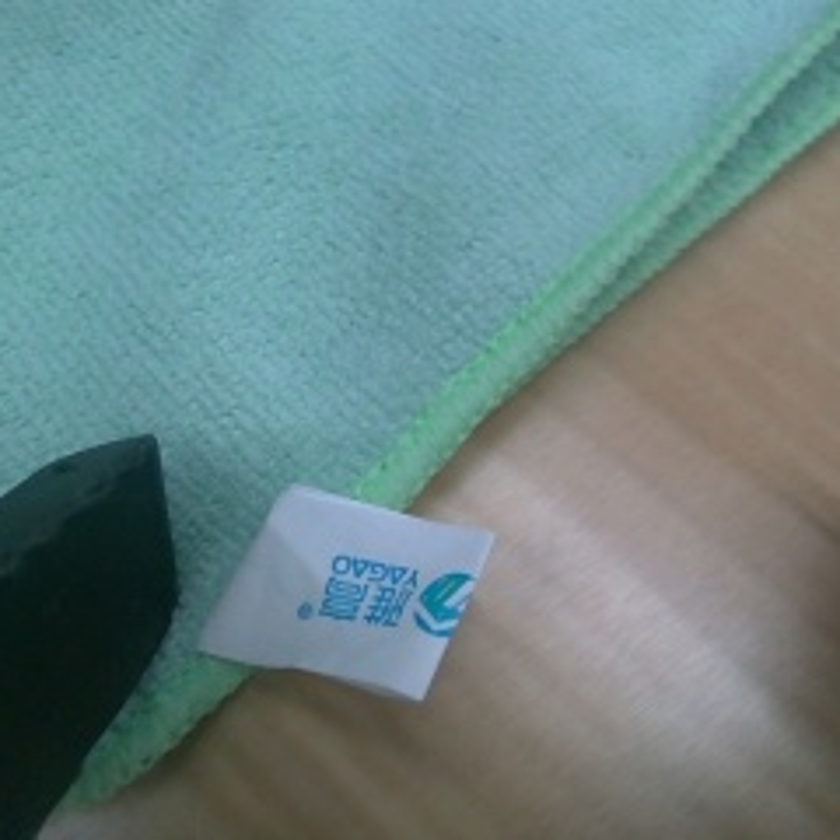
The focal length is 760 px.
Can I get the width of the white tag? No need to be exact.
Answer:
3 cm
